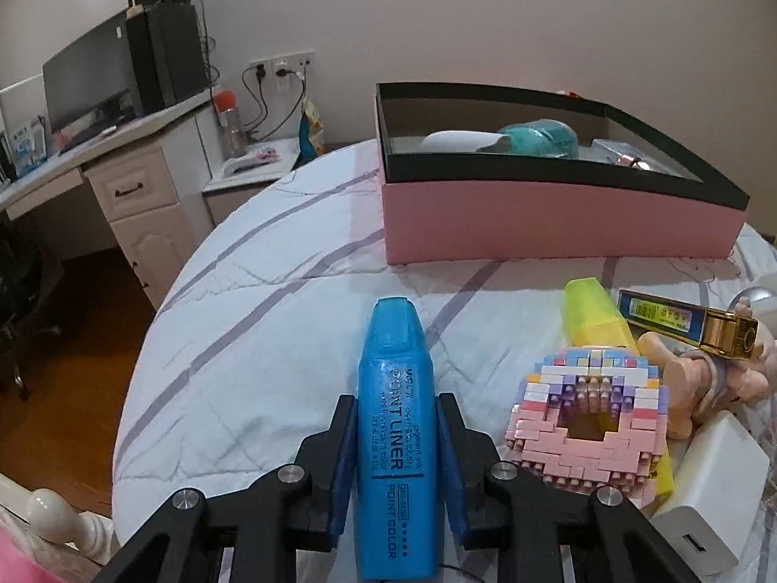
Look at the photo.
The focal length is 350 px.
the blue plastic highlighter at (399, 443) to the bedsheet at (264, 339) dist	7 centimetres
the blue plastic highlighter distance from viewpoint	10 centimetres
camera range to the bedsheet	14 centimetres
